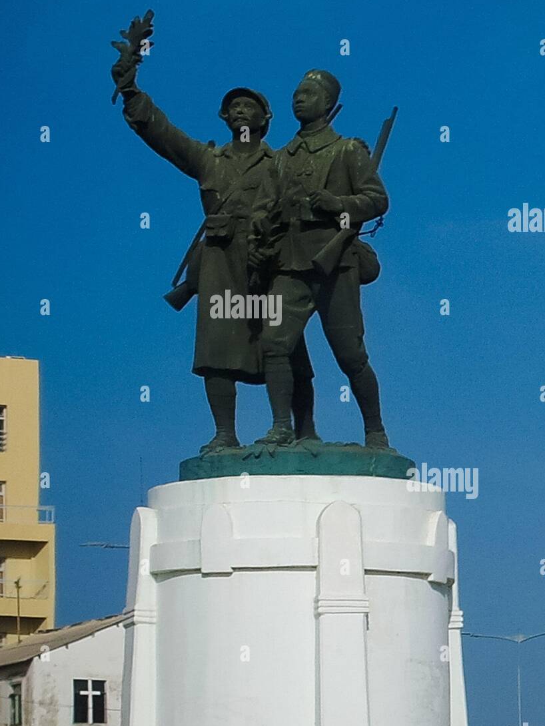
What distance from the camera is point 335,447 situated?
66.4 feet

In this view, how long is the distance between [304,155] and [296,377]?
2.18 meters

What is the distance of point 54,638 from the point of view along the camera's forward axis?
39919 millimetres

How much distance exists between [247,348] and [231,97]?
8.44 feet

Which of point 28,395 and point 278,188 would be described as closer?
point 278,188

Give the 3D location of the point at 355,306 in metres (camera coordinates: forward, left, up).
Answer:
(20.73, -0.80, 0.55)

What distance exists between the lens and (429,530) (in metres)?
20.4

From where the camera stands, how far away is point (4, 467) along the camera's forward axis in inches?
2002

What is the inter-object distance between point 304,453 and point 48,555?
30341 millimetres

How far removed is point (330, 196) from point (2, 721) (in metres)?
20.9

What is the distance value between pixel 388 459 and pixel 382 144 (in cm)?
312

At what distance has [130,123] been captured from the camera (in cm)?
2107

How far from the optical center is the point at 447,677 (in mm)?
20369

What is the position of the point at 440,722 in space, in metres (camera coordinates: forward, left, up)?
(20.08, -1.57, -3.36)

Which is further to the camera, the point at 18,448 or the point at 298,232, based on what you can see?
the point at 18,448

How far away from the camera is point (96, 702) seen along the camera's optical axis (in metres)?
38.2

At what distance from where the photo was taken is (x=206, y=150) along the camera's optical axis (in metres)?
21.4

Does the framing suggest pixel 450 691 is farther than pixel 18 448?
No

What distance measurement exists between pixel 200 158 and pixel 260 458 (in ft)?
10.7

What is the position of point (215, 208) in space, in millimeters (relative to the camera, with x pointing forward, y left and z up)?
(21135, 563, 1525)

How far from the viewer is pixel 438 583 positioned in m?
20.3
